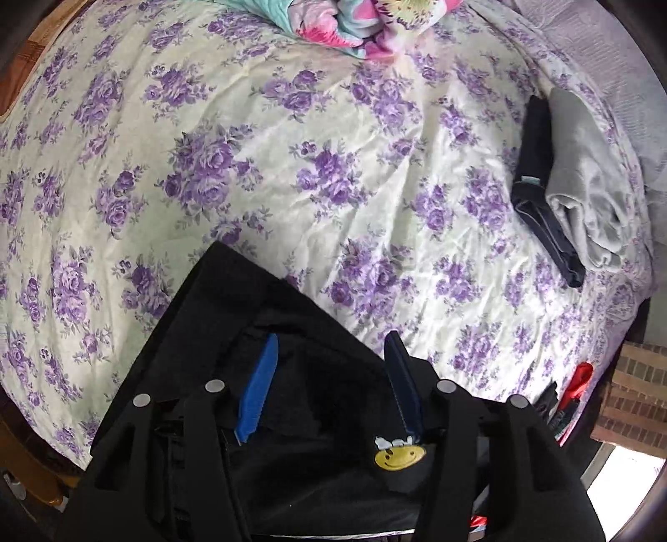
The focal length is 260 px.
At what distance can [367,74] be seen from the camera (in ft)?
0.558

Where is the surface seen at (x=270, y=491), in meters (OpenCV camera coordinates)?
(-0.051, 0.186, 0.157)

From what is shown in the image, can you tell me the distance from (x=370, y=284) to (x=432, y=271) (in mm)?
62

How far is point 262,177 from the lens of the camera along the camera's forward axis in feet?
0.529

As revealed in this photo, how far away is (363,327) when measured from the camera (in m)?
0.207

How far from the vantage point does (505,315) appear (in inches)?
9.85

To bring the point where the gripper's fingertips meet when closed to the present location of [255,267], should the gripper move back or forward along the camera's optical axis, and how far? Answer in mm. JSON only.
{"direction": "forward", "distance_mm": 38}

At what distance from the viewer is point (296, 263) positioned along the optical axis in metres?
0.179

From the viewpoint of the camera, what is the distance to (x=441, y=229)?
8.51 inches

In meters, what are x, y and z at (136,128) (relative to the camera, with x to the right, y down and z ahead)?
(-0.150, -0.113, 0.132)

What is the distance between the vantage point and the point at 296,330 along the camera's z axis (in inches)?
7.14

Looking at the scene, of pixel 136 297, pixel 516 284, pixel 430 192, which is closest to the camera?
pixel 136 297

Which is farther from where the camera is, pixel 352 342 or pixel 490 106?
pixel 490 106

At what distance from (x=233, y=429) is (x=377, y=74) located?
0.259 metres

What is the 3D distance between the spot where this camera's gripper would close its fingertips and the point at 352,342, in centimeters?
7.0

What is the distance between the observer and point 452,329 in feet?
0.762

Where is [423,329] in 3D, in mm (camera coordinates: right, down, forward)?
(86, 50, 222)

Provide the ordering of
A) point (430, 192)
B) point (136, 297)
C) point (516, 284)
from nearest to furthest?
1. point (136, 297)
2. point (430, 192)
3. point (516, 284)

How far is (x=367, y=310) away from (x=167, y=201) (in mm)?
176

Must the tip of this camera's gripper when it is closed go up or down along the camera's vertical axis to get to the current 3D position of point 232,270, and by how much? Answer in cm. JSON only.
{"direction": "up", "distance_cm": 3.7}

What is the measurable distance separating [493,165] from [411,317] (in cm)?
19.6

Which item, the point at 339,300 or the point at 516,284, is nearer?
the point at 339,300

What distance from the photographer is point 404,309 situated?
0.215 meters

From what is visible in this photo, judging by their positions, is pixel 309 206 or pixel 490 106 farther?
pixel 490 106

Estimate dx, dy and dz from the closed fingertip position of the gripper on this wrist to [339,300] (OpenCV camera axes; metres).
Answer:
(0.007, -0.014, 0.068)

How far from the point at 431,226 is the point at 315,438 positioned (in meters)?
0.211

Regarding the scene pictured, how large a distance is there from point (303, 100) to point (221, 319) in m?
0.171
